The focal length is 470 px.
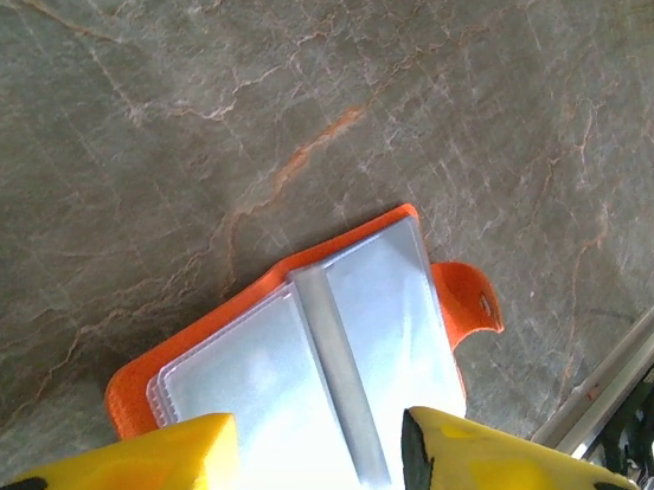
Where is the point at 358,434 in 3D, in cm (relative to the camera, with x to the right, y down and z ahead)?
(1.1, 6.5, 15.8)

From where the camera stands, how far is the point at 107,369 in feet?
0.401

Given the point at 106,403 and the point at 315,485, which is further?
the point at 315,485

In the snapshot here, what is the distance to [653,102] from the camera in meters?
0.402

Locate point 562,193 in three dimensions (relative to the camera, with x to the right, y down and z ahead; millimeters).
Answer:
(145, -32, 292)

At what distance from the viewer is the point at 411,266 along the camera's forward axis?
0.599 feet

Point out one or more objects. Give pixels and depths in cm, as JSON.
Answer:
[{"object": "table", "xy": [116, 117], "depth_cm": 12.8}]

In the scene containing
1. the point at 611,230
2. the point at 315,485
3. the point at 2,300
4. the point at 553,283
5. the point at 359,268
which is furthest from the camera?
the point at 611,230

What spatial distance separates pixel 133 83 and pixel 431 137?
13.2 centimetres

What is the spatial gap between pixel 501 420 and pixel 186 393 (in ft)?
0.599

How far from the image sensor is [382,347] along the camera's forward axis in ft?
0.550

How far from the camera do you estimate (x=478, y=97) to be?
0.784ft

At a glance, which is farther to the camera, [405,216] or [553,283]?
[553,283]

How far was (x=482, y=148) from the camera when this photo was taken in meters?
0.239

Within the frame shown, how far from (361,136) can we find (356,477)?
4.97 inches

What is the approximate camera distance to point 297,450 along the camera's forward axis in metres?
0.141

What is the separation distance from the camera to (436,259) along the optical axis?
21.2 cm

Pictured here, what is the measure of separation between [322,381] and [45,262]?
0.088 m
